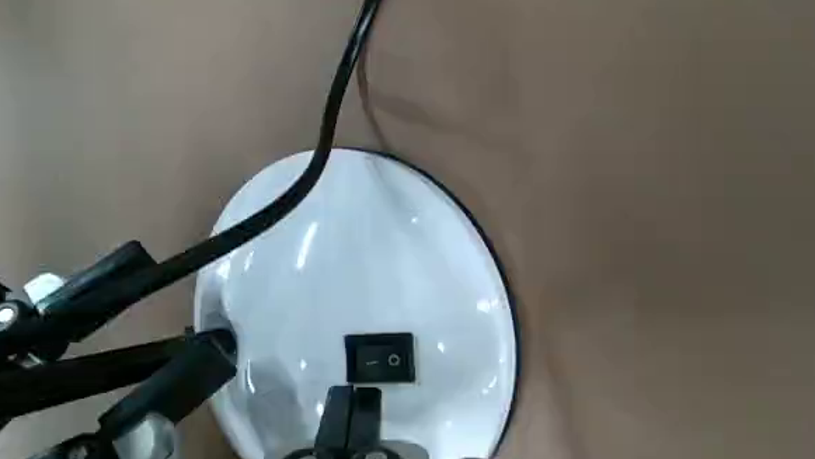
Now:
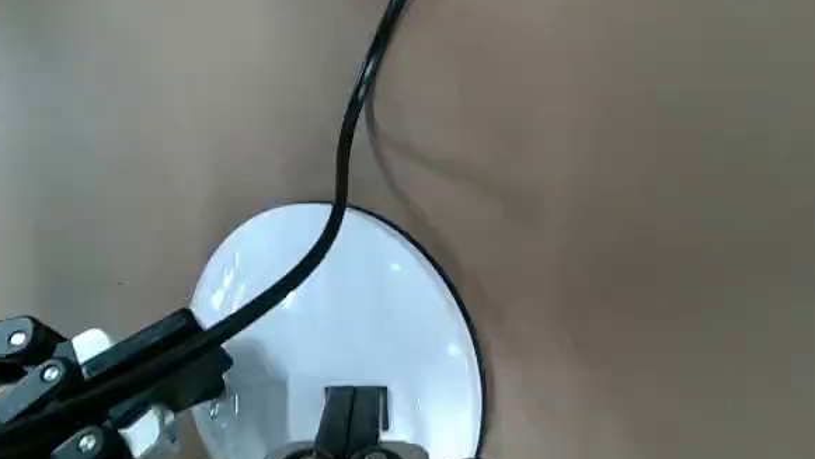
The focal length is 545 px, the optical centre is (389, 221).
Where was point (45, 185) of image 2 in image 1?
[38, 173]
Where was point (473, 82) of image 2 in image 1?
[466, 33]
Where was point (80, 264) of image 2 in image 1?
[72, 250]
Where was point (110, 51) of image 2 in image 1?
[102, 32]
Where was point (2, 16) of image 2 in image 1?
out of view
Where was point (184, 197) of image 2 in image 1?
[176, 173]
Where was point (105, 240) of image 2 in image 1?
[98, 224]
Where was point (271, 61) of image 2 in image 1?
[262, 29]
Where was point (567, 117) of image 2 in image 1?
[563, 61]
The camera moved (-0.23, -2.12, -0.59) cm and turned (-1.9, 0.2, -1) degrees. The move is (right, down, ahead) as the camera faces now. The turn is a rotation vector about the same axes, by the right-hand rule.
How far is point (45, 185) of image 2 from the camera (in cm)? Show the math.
In image 1: (38, 173)
Lens distortion: small
Without the rotation = (38, 173) rotated by (1.9, -0.2, 1) degrees = (35, 148)
Parallax in y = 148 - 185 = -37 px
Pixels from centre = 148 - 221 = -73 px
Depth = (focal length * move down - pixels from centre * move ahead) / parallax = (545 * (-2.12) - (-73) * (-0.59)) / (-37) = (-1155.4 - 43.07) / (-37) = -1198.47 / (-37) = 32.4 cm
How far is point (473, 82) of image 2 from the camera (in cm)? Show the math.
In image 1: (466, 33)
Lens distortion: small
Without the rotation = (466, 33) rotated by (1.9, -0.2, 1) degrees = (468, 14)
Parallax in y = 14 - 82 = -68 px
Pixels from centre = 14 - 221 = -207 px
Depth = (focal length * move down - pixels from centre * move ahead) / parallax = (545 * (-2.12) - (-207) * (-0.59)) / (-68) = (-1155.4 - 122.13) / (-68) = -1277.53 / (-68) = 18.8 cm
